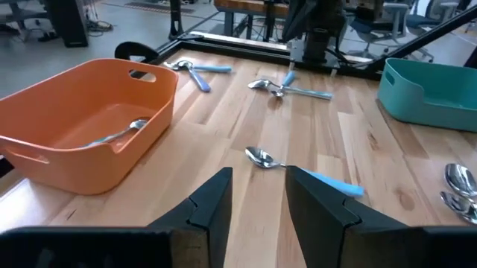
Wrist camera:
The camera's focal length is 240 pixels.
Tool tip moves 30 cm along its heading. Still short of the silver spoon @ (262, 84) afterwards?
Yes
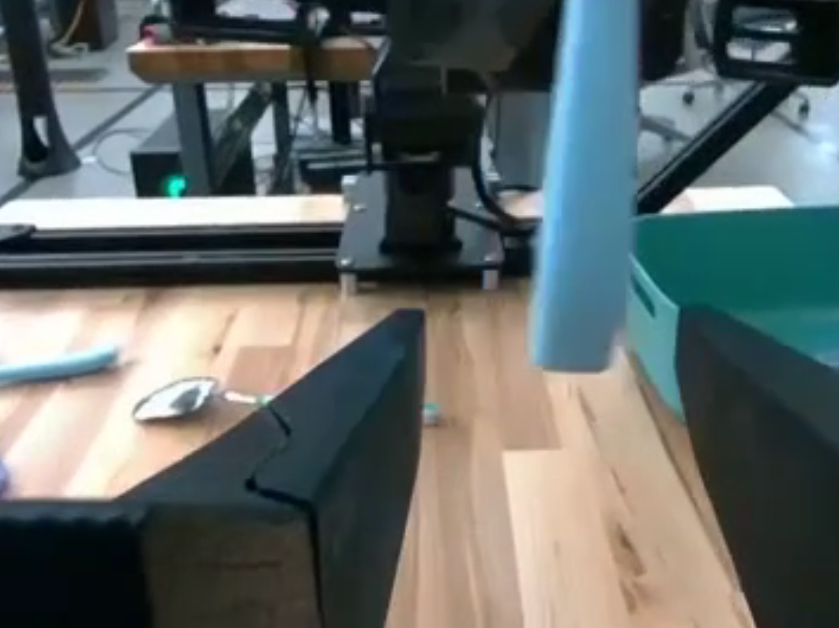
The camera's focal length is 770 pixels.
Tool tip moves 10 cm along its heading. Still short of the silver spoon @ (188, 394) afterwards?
Yes
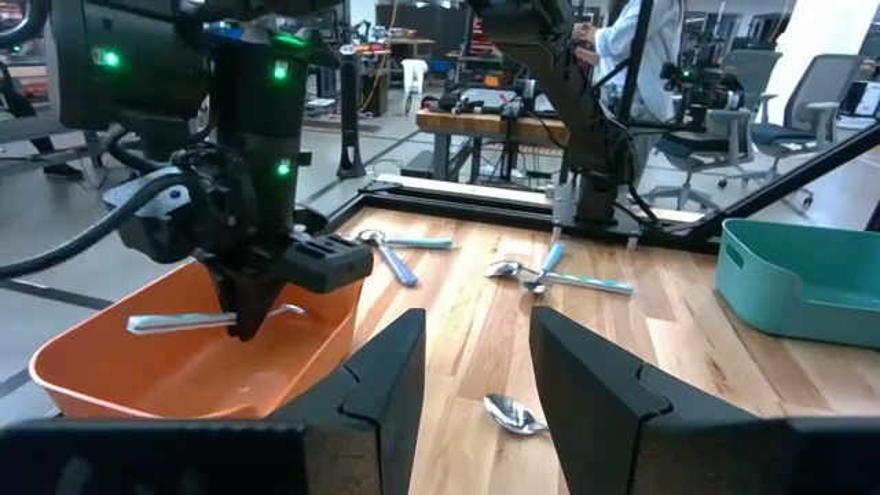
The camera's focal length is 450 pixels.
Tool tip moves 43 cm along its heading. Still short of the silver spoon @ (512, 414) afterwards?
No
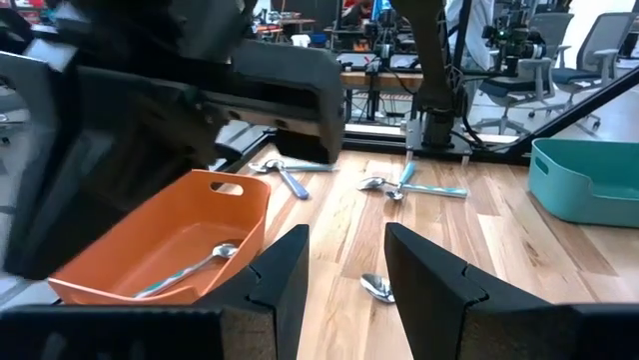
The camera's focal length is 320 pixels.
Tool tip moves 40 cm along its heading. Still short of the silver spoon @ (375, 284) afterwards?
No
